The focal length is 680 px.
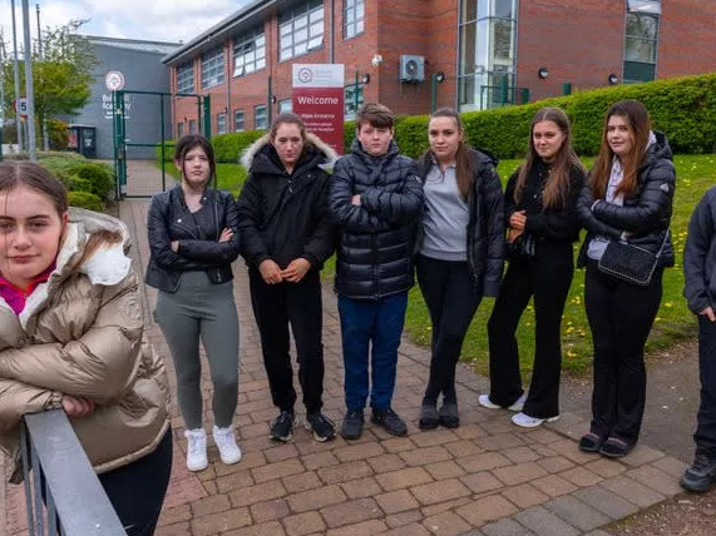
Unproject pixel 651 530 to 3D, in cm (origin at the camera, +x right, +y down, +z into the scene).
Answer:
(138, 123, 323)

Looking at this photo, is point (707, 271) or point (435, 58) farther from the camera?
point (435, 58)

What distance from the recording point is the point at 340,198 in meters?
4.01

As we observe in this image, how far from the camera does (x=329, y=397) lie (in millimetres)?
5031

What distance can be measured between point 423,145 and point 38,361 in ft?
53.3

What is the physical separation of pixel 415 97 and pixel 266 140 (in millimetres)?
21374

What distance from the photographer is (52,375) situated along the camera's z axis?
1737 mm

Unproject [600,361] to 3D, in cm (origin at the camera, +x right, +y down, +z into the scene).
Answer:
(141, 54, 398)

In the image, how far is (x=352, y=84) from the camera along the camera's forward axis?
977 inches

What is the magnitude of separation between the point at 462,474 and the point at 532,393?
0.90 meters

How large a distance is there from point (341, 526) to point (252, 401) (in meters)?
1.83

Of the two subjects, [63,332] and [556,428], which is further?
[556,428]

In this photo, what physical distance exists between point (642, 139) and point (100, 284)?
3.03m

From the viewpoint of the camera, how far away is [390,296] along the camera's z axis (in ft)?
13.7

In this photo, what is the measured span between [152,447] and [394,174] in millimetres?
2425

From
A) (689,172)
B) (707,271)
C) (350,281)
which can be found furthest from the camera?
(689,172)

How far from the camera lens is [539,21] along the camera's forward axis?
2318 cm

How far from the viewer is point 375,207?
156 inches

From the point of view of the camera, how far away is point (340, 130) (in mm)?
9784

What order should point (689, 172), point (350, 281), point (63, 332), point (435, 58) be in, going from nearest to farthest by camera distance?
1. point (63, 332)
2. point (350, 281)
3. point (689, 172)
4. point (435, 58)

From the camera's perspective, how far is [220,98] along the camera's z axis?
39273mm

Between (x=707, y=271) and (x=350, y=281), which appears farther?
(x=350, y=281)

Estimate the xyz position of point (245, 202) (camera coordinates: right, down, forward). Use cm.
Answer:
(-67, -39, 403)
